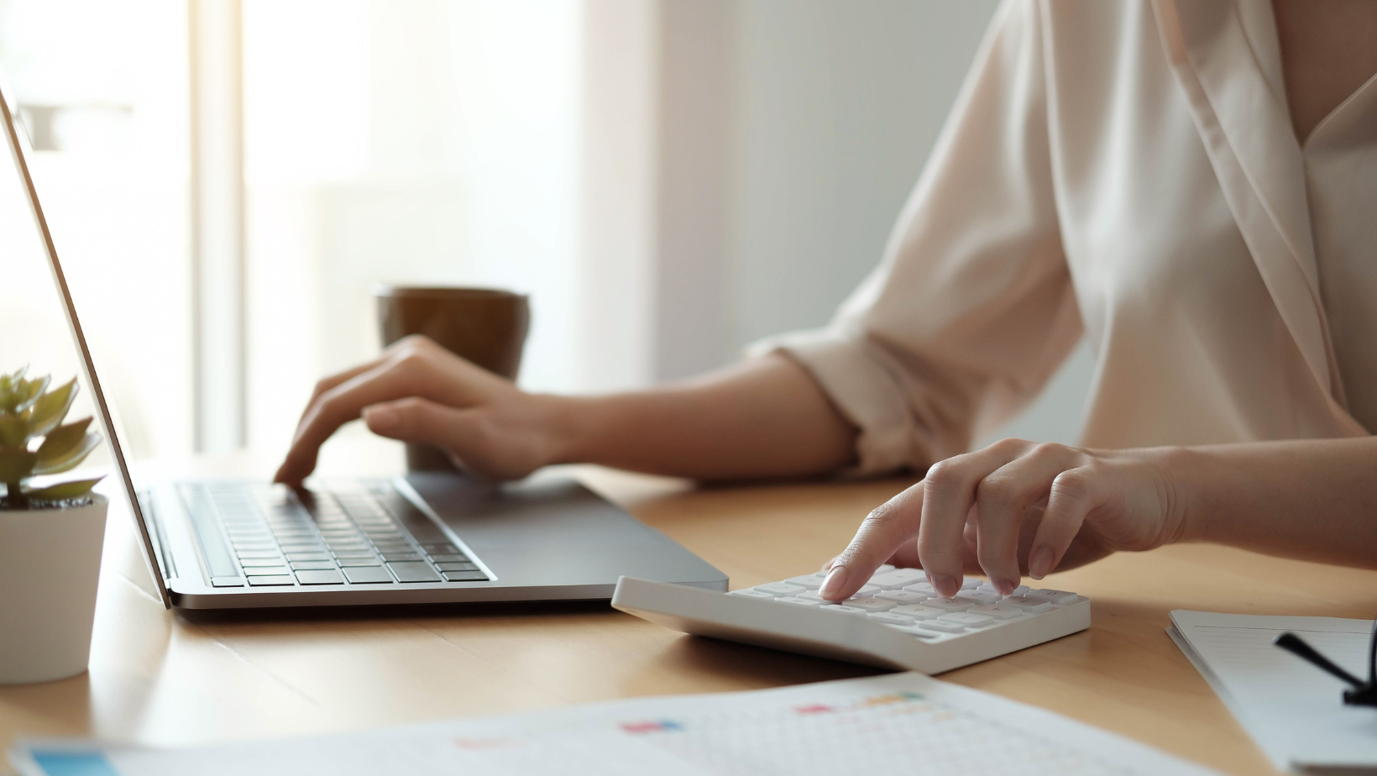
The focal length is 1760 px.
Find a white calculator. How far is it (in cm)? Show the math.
Location: (868, 619)
Opposite edges: (611, 603), (1086, 627)
Span in pixels = sqrt((1086 - 611)^2 + (627 - 603)^2) = 476 px
Actual span: about 17.8 cm
Distance from the camera = focal length * actual span / span in pixels = 1760 * 17.8 / 476 = 65.8 cm
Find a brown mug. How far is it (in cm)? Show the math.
Location: (458, 332)
Opposite edges: (423, 470), (467, 288)
Span in pixels = sqrt((467 - 423)^2 + (470 - 288)^2) = 187 px
Actual span: about 11.1 cm
Distance from the camera = focal length * actual span / span in pixels = 1760 * 11.1 / 187 = 104.5 cm
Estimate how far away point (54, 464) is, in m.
0.643
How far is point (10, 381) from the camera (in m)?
0.638
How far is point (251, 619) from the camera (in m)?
0.702
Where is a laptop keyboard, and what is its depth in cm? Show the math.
Location: (318, 537)
Opposite edges: (191, 524), (486, 576)
Span in pixels = sqrt((486 - 191)^2 + (576 - 524)^2) = 300 px
Actual span: about 13.6 cm
Distance from the camera = focal length * actual span / span in pixels = 1760 * 13.6 / 300 = 79.8 cm
